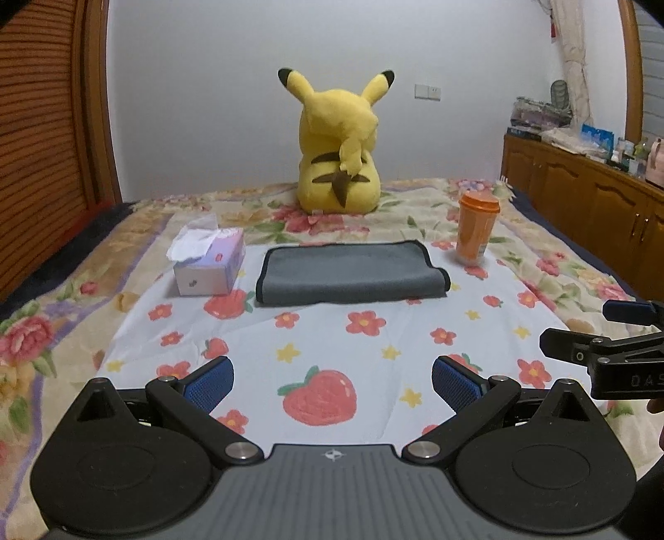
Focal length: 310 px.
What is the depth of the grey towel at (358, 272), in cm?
49.6
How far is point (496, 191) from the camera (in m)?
1.031
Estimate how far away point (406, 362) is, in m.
0.353
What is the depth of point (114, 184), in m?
1.494
